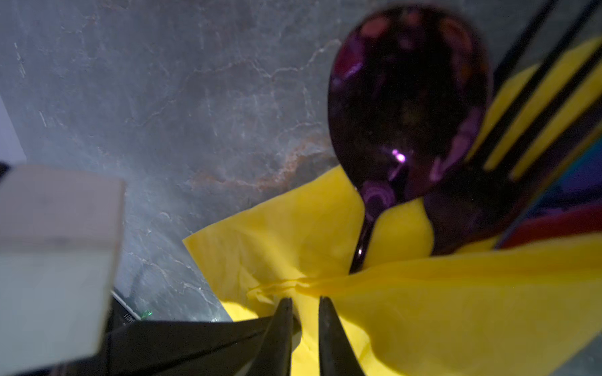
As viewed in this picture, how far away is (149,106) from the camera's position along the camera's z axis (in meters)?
0.142

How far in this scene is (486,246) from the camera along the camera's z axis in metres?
0.068

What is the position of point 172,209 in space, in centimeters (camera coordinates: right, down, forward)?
(-9.4, 1.5, 16.8)

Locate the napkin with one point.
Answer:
[432, 302]

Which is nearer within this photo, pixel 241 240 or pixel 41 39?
pixel 241 240

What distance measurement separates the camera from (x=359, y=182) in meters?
0.079

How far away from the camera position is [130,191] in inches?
7.78

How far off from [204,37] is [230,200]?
0.077m

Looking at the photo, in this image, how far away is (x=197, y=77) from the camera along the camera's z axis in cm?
11.2

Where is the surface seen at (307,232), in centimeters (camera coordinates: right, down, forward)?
(0.3, 1.8, 10.1)

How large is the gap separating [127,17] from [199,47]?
60 millimetres

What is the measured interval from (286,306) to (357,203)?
0.192ft

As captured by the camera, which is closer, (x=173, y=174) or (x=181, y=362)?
(x=181, y=362)

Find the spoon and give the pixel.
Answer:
(407, 93)

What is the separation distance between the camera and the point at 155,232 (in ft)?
0.646

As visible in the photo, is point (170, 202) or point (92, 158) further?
point (92, 158)

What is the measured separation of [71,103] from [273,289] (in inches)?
9.48

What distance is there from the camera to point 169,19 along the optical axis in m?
0.109

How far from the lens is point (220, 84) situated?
0.106m
